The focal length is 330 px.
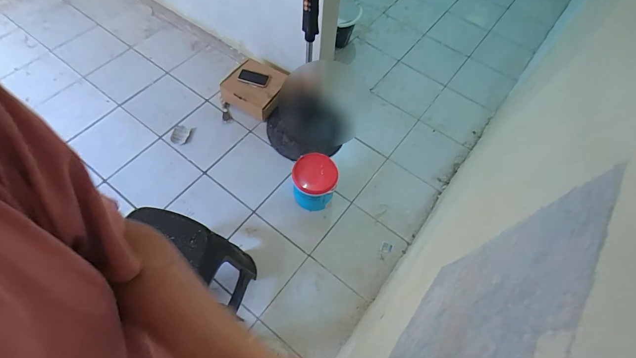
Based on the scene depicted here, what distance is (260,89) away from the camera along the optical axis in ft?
5.171

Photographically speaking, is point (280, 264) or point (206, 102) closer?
point (280, 264)

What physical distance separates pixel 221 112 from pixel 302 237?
72.8 centimetres

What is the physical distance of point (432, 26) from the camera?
1850 millimetres

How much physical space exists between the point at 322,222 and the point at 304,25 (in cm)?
76.1

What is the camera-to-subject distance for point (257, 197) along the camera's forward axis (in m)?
1.409

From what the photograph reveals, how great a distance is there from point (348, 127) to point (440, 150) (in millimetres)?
445

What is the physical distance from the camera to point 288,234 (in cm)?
136.6

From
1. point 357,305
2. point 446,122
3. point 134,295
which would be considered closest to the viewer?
point 134,295

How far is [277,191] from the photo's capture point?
1.433m

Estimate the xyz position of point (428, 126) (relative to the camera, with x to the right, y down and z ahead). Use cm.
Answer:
(54.2, -25.9, 163.2)

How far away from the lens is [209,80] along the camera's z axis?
1.631 m

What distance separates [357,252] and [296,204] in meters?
0.323

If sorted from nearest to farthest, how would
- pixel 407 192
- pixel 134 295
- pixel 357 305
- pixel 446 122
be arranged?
pixel 134 295
pixel 357 305
pixel 407 192
pixel 446 122

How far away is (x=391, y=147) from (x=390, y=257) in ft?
1.732

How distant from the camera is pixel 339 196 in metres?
1.463

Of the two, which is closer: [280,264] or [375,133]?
[280,264]

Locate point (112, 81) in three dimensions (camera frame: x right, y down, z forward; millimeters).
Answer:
(-1016, -481, 1629)

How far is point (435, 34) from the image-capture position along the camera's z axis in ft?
6.061

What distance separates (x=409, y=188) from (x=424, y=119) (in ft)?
1.248

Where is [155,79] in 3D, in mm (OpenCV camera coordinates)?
(-819, -501, 1664)

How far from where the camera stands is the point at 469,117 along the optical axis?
164.9 centimetres

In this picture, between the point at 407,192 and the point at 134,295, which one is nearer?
the point at 134,295
